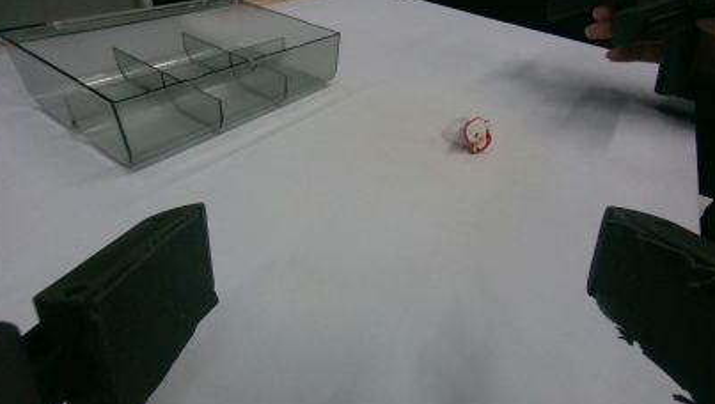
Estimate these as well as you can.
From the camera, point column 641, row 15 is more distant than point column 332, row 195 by thirty-nine millimetres.
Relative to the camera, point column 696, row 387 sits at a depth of sixty-two millimetres.
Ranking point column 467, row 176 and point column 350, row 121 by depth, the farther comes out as point column 350, row 121.
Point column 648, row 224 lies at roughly seventy-three millimetres from the camera.
